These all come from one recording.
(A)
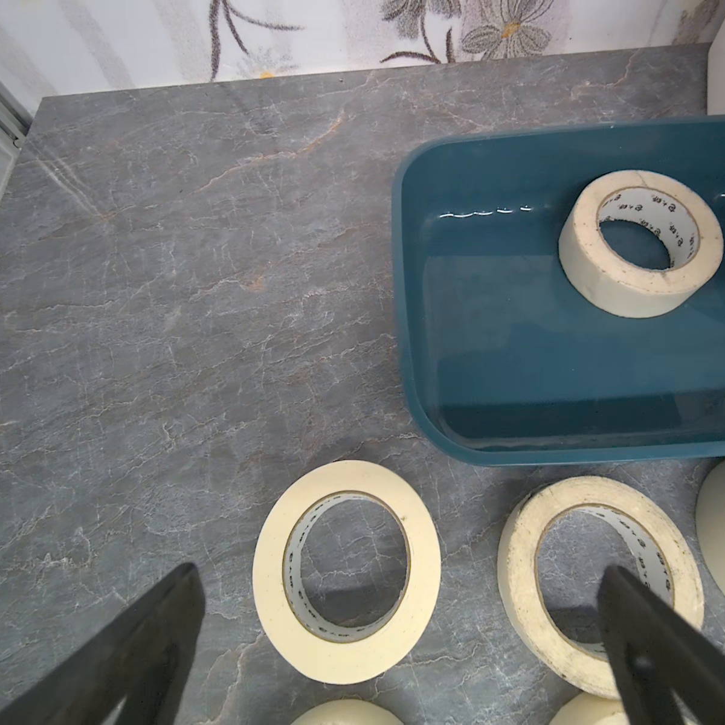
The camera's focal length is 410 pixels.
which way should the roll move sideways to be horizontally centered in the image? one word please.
Left
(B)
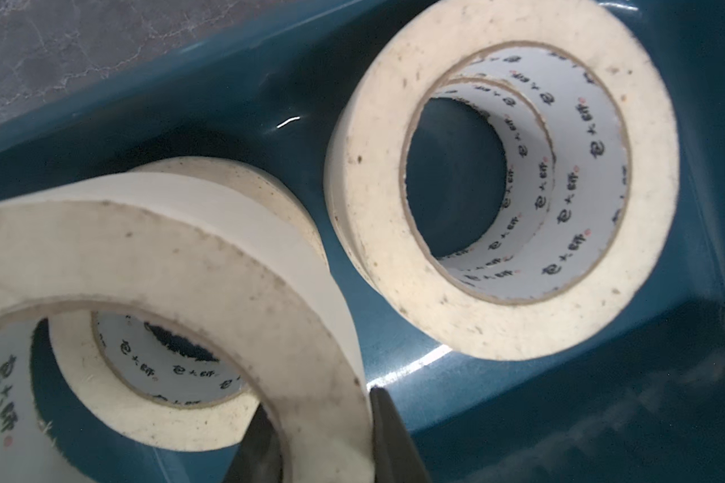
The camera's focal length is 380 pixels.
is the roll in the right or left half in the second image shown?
Right
